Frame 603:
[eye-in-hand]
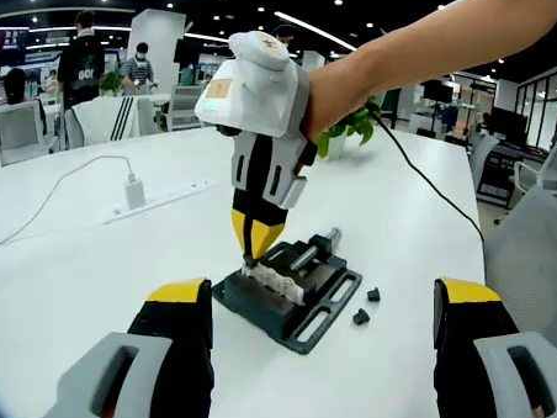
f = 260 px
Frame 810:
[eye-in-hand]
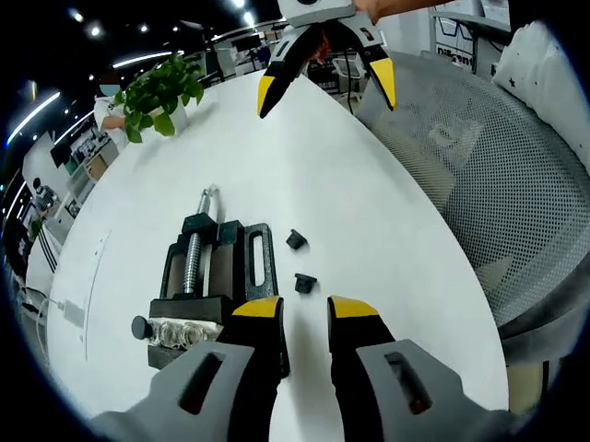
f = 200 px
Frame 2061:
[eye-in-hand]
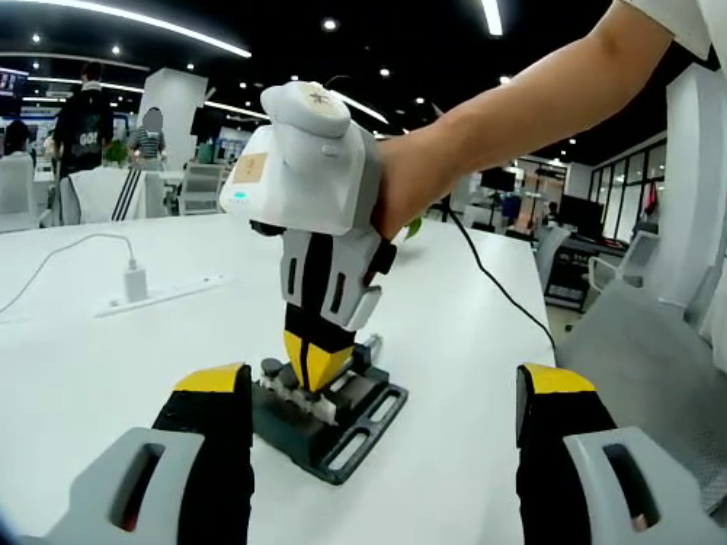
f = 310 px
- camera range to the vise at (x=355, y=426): 26.6 centimeters
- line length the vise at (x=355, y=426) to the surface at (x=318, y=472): 6.5 centimeters
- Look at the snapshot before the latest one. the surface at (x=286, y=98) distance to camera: 53.2 centimeters
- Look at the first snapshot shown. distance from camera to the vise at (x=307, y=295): 26.9 centimeters
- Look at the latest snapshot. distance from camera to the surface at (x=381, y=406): 30.8 centimeters
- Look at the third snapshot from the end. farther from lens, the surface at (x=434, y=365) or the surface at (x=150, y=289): the surface at (x=150, y=289)
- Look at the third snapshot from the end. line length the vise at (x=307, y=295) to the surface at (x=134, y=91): 413.4 centimeters
